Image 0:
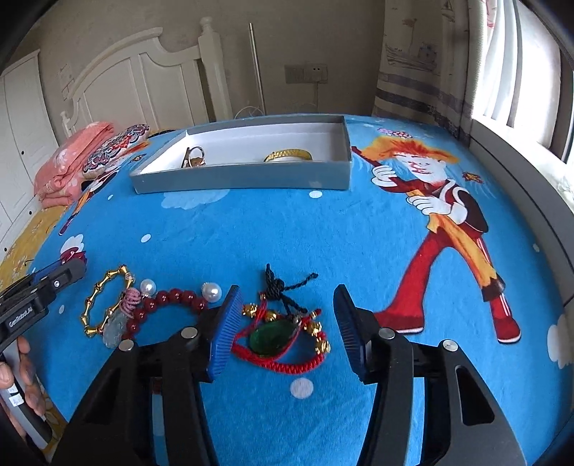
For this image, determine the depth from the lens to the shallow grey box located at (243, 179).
22.8 centimeters
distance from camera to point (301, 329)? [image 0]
12.6 centimeters
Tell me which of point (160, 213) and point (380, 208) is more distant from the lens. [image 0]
Point (160, 213)
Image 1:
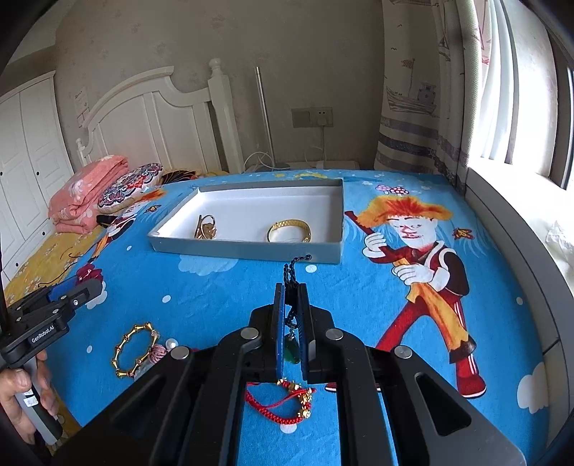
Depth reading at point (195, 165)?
106.7 centimeters
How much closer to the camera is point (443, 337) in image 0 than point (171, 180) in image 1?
81.0 centimeters
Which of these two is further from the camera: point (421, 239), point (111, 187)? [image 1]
Point (111, 187)
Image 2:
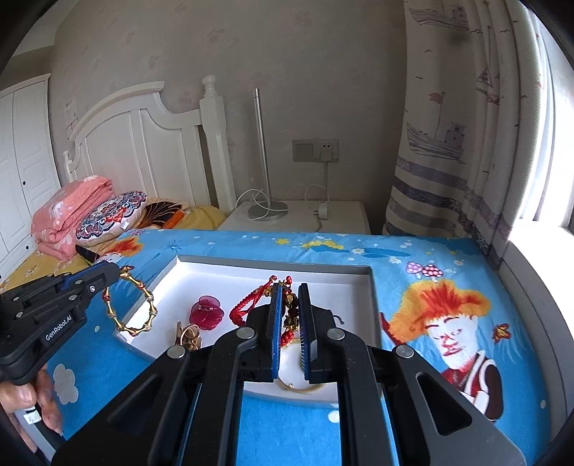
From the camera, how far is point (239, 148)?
84.7 centimeters
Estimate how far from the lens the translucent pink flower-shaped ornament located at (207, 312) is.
23.7 centimeters
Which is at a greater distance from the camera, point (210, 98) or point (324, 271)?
Point (210, 98)
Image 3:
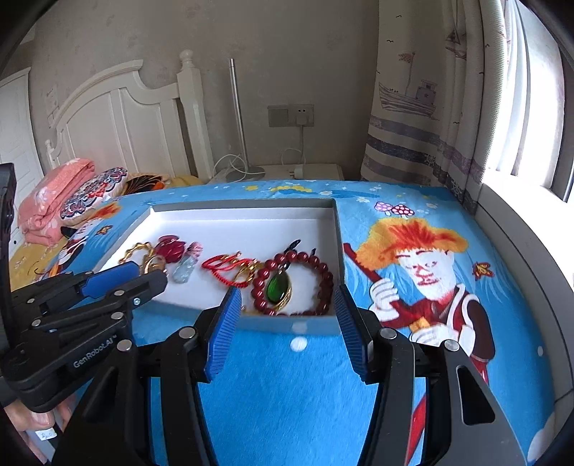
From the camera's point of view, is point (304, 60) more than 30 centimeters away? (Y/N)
Y
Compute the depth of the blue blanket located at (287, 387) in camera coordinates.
13.7 centimeters
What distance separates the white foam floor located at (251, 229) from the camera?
28.9 centimeters
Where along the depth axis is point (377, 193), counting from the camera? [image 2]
83.6 centimeters
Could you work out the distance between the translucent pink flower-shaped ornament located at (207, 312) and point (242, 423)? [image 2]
13.4 centimeters
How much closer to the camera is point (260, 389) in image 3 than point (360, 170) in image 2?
67.2 centimeters
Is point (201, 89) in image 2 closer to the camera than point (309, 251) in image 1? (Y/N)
N
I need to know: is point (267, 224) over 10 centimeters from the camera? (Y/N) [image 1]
Y
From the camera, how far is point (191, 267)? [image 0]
17.0 centimeters
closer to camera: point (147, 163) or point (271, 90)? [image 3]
Point (271, 90)
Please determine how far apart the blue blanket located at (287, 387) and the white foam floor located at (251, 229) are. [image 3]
20.0 centimeters
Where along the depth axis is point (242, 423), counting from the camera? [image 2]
14.4 centimeters
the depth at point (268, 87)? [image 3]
70.6 centimeters
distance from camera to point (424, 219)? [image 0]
18.1 centimeters
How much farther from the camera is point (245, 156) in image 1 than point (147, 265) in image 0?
85.6 centimeters
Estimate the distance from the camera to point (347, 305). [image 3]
9.7 centimeters
